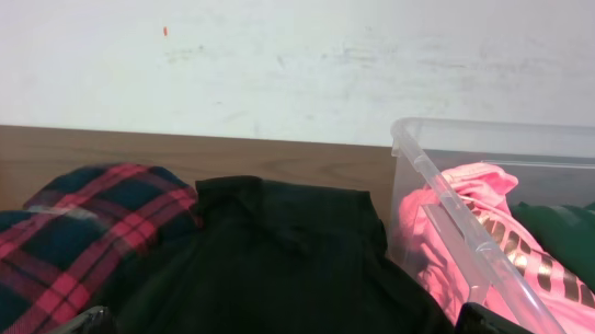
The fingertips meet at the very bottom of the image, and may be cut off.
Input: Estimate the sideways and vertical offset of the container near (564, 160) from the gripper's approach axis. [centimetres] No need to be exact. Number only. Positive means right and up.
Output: [+29, -5]
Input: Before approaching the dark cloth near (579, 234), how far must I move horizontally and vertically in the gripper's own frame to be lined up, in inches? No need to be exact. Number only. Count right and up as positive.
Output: [+10, -4]
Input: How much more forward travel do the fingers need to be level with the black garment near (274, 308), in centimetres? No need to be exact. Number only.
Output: 12
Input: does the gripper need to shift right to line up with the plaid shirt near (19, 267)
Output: no
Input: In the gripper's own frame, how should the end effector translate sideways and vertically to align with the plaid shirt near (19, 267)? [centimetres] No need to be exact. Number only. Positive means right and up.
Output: [-18, -8]
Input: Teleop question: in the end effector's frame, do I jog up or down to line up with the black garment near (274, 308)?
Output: down
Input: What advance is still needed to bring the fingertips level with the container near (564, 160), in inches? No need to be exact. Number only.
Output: 10
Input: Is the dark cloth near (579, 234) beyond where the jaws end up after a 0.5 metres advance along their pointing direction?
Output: no
